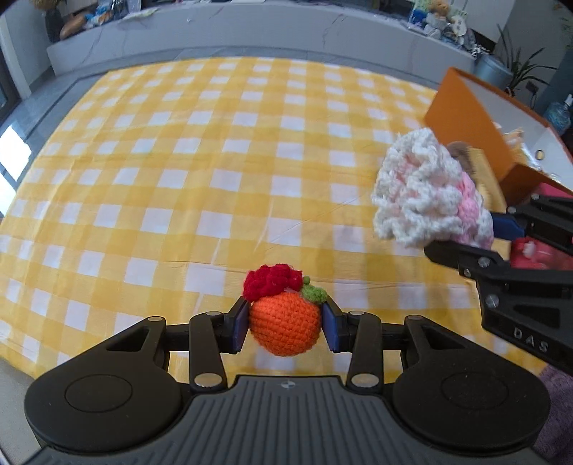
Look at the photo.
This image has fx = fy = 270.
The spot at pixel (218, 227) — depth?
25.1 centimeters.
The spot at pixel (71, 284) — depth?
20.4 centimeters.
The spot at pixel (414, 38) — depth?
115.2 centimeters.
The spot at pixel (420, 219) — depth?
13.7 centimeters.
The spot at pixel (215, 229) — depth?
25.0 centimeters.
